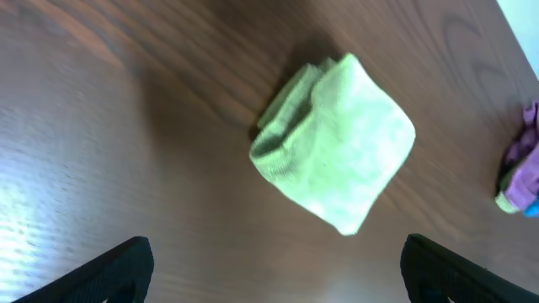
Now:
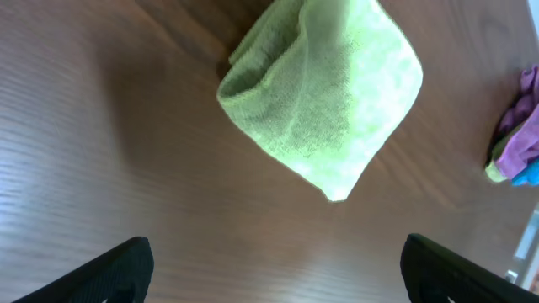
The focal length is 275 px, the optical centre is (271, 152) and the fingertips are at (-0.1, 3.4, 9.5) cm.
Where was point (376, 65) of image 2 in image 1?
[374, 125]
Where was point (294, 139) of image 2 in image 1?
[310, 186]
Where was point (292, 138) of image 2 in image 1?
[308, 186]
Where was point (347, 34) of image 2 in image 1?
[349, 104]
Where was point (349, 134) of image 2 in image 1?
[354, 180]
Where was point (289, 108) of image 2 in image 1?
[305, 163]
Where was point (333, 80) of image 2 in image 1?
[340, 138]
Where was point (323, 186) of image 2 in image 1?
[336, 223]
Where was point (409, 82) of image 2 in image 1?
[403, 136]
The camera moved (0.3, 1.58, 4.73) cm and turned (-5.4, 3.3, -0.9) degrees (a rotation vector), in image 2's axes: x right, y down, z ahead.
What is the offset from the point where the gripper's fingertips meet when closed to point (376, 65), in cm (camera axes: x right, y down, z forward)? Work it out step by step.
Match in image 1: (374, 125)
Lens distortion: small
Without the rotation = (374, 125) rotated by (5.4, -3.3, 0.9) degrees = (358, 101)
Parallax in y = 101 - 65 = 36 px
Pixels from centre = 101 - 152 = -51 px
Depth = (focal length * move down - pixels from centre * move ahead) / parallax = (275 * 1.58 - (-51) * 4.73) / 36 = (434.5 - (-241.23)) / 36 = 675.73 / 36 = 18.8 cm
Right of the camera = (x - centre x) * depth / focal length = (376 - 271) * 18.8 / 275 = 7.2 cm
Down from the camera = (y - centre y) * depth / focal length = (65 - 152) * 18.8 / 275 = -5.9 cm
From the fingertips = (right, down, depth) - fingertips = (7.2, -5.9, 18.8) - (-0.1, 3.4, 9.5) = (7.3, -9.3, 9.3) cm
Is that point where the fingertips would close? no
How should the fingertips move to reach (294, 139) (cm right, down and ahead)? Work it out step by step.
Match in image 1: (310, 186)
Lens distortion: small
Without the rotation = (310, 186) rotated by (5.4, -3.3, 0.9) degrees = (293, 160)
Parallax in y = 160 - 139 = 21 px
Pixels from centre = 160 - 152 = 8 px
Depth = (focal length * move down - pixels from centre * move ahead) / parallax = (275 * 1.58 - 8 * 4.73) / 21 = (434.5 - 37.84) / 21 = 396.66 / 21 = 18.9 cm
Right of the camera = (x - centre x) * depth / focal length = (294 - 271) * 18.9 / 275 = 1.6 cm
Down from the camera = (y - centre y) * depth / focal length = (139 - 152) * 18.9 / 275 = -0.9 cm
From the fingertips = (right, down, depth) - fingertips = (1.6, -0.9, 18.9) - (-0.1, 3.4, 9.5) = (1.7, -4.3, 9.4) cm
Is that point where the fingertips would close? no
